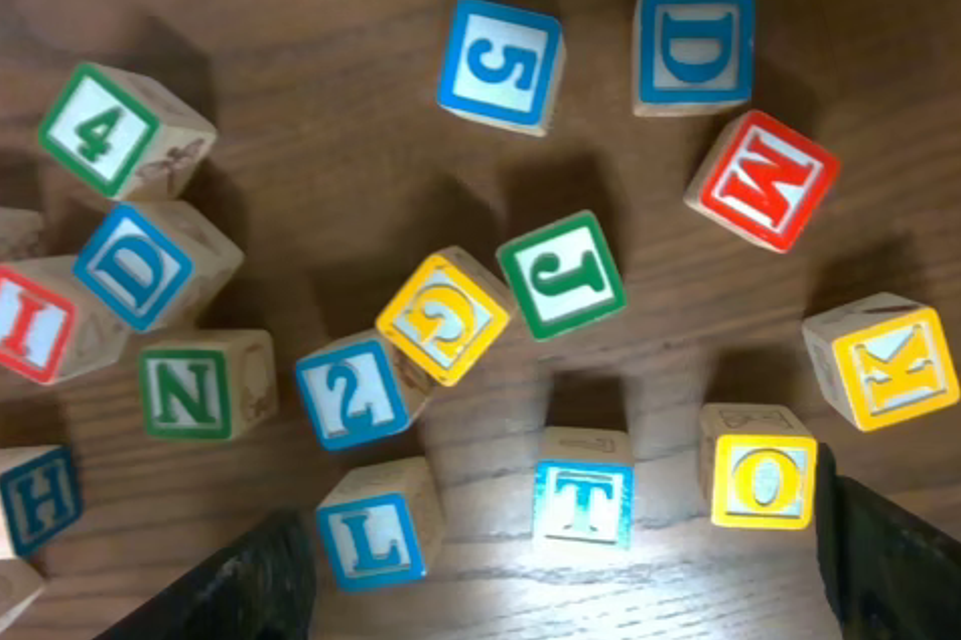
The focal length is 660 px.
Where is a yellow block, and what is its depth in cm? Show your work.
Location: (440, 321)
Edge pixels: (404, 288), (482, 353)
Apparent size = sqrt((482 - 404)^2 + (353 - 288)^2) = 102 px
Actual size: about 3.0 cm
Distance from the camera = focal length * actual size / apparent size = 660 * 3.0 / 102 = 19.4 cm
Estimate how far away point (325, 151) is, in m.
0.219
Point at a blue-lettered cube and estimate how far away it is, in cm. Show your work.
Location: (381, 524)
Edge pixels: (367, 468), (396, 583)
Apparent size = sqrt((396 - 367)^2 + (583 - 468)^2) = 119 px
Actual size: about 3.9 cm
Distance from the camera = focal length * actual size / apparent size = 660 * 3.9 / 119 = 21.6 cm
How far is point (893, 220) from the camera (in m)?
0.210
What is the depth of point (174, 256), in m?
0.197
